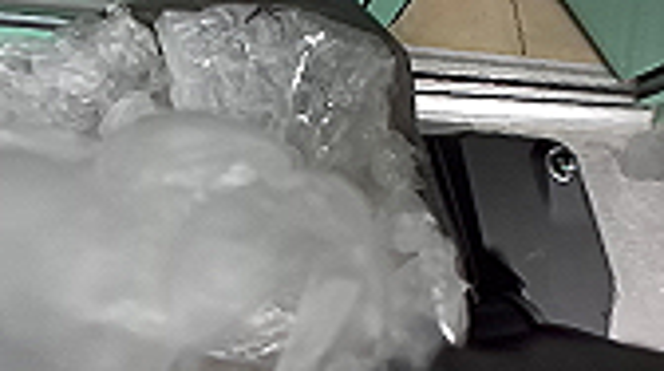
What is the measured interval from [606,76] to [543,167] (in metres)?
0.775

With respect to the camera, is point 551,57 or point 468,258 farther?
point 551,57

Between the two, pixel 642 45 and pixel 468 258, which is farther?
pixel 642 45

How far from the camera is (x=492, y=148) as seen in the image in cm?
56.8

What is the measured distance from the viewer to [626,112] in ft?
3.601

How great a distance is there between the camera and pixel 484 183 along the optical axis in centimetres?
54.3

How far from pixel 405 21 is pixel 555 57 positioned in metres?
0.491

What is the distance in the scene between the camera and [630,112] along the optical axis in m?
1.105

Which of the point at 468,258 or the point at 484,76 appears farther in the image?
the point at 484,76

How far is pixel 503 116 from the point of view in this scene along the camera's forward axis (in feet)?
3.081

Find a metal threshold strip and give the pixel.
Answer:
(523, 100)

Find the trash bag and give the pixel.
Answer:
[227, 226]

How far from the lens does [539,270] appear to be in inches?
20.85

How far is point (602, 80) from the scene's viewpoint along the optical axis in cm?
108.5

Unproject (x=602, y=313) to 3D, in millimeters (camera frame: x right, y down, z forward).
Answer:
(413, 196, 546)

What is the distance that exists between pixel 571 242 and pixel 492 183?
16.0cm

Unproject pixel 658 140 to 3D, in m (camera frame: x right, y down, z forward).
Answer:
(1.057, -0.149, 1.159)

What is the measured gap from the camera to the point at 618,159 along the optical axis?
108.4 centimetres

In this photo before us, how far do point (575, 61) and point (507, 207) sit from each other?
802 millimetres
